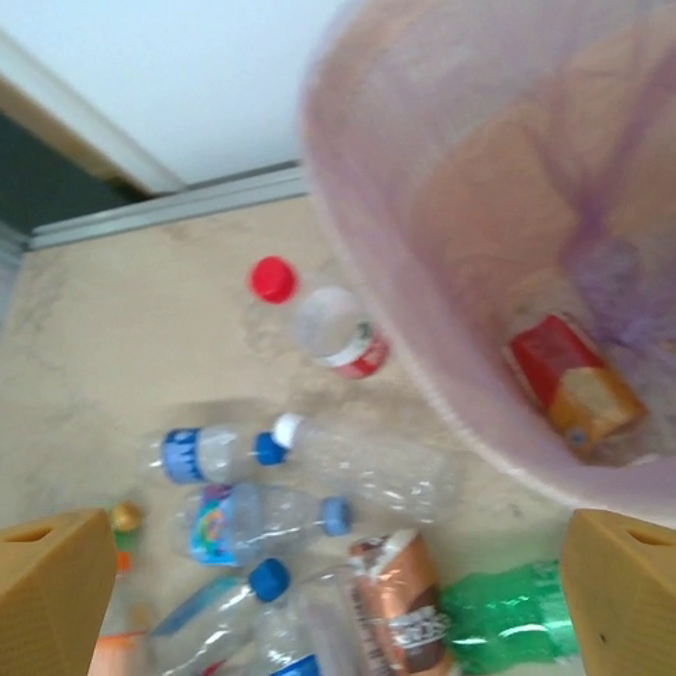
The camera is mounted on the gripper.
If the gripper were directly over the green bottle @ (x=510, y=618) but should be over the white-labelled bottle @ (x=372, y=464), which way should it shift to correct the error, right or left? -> Left
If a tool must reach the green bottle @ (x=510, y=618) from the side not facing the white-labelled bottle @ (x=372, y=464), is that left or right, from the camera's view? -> Right
